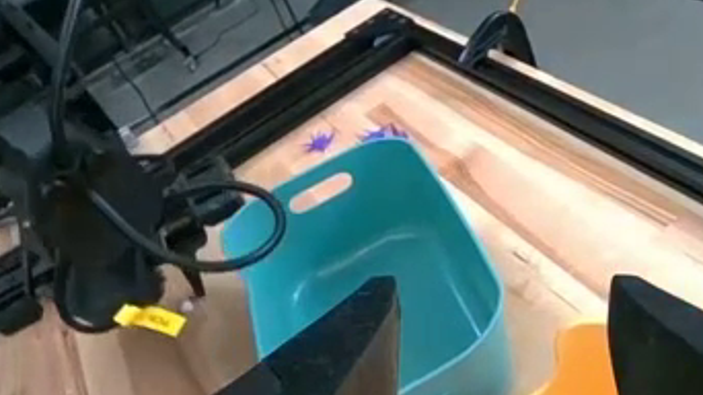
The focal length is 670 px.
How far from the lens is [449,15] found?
2607mm

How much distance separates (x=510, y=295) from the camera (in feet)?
1.379

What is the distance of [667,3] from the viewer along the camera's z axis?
205.8 cm

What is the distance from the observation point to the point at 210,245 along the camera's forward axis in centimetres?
59.6

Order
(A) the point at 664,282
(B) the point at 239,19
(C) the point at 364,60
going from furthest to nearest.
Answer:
(B) the point at 239,19
(C) the point at 364,60
(A) the point at 664,282

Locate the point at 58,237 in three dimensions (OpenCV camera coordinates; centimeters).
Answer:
(-15.3, 2.1, 37.6)

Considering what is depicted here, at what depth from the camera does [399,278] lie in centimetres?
47.1

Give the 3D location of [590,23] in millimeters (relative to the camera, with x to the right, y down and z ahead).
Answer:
(816, -592, 2156)

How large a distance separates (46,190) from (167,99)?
275.6cm

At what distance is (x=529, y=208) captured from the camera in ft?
1.541

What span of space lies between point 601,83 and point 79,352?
67.65 inches

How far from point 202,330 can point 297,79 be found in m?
0.310

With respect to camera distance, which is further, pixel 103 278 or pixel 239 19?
pixel 239 19

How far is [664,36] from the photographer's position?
6.361 ft

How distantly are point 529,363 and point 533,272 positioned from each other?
6.8 centimetres

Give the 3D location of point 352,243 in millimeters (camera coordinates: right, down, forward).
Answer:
(3, 35, 504)

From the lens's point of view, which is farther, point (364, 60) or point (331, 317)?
point (364, 60)

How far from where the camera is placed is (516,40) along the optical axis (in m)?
0.621

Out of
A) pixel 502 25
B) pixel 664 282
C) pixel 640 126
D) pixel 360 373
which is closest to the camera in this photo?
pixel 360 373

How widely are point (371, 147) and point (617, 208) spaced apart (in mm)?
176

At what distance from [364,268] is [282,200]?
0.079m

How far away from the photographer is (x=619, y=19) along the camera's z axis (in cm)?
210.7
